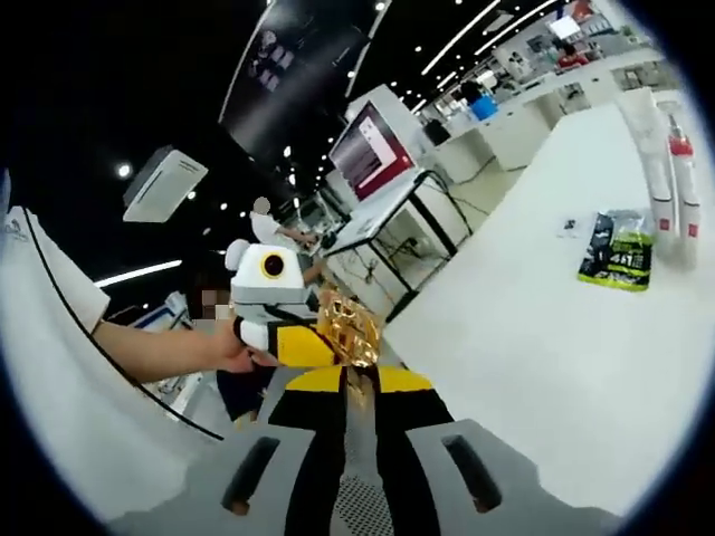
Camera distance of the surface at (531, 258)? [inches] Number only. 12.4
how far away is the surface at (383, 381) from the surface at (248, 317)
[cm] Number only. 15.3
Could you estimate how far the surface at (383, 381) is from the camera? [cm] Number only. 9.2
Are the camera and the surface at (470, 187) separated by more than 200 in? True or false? False.
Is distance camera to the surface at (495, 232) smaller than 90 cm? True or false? True.
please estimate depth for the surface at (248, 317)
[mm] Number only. 197
